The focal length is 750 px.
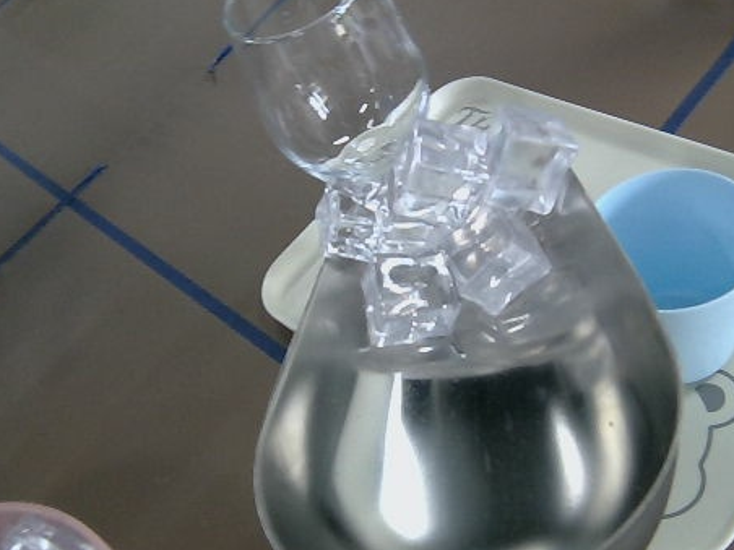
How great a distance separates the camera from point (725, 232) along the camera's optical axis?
0.341 meters

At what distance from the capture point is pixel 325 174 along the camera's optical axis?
0.348 m

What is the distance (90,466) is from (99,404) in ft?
0.141

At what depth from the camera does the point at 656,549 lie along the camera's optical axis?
0.313 metres

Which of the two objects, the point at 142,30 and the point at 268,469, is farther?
the point at 142,30

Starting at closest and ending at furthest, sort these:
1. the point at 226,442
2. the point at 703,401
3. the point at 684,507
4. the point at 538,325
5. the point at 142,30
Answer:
the point at 538,325 < the point at 684,507 < the point at 703,401 < the point at 226,442 < the point at 142,30

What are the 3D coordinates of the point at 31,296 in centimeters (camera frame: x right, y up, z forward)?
(-25.2, -1.6, 58.0)

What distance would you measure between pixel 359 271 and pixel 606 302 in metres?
0.069

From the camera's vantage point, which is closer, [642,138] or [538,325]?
[538,325]

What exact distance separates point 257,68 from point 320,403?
0.166 metres

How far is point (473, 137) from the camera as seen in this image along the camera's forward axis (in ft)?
0.708

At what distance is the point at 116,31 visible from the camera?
78.2 centimetres

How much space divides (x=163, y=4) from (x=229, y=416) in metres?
0.505

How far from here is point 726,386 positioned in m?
0.345

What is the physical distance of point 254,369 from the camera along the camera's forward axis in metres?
0.460

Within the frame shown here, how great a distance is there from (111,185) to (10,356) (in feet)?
0.523

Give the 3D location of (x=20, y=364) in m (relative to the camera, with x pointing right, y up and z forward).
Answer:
(-0.243, -0.063, 0.540)

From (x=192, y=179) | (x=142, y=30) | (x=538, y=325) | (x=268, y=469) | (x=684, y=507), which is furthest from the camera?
(x=142, y=30)

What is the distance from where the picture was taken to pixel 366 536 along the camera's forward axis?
0.619 ft

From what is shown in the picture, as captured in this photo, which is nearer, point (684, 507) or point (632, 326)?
point (632, 326)

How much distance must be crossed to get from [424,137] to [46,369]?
404mm

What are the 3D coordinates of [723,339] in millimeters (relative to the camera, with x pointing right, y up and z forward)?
(161, -29, 329)

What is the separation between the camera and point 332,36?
0.305 meters
